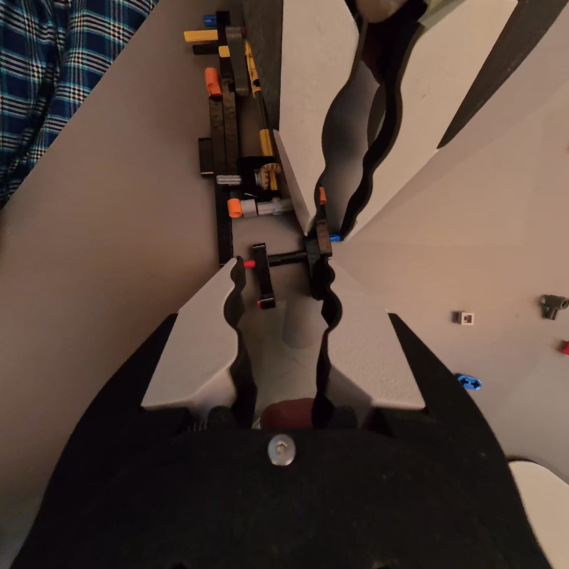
1. Which is the closer of the two, the spot at (159, 330) or the lego assembly located at (229, 144)?
The spot at (159, 330).
2. How much distance separates the camera from the black axle located at (286, 256)?
About 149 mm.
3. Give me the depth of the spot at (358, 1).
About 85 mm.
4. How far is the spot at (313, 32) from me, looking through this camera?
About 75 mm.
5. Depth reading at the spot at (460, 191)?
About 154 mm.
6. Camera-to-spot at (266, 195) range?
About 150 mm.
7. the depth at the spot at (118, 32)?
About 150 mm.
8. What's the distance from my viewpoint to the spot at (518, 468)?
About 153 mm.
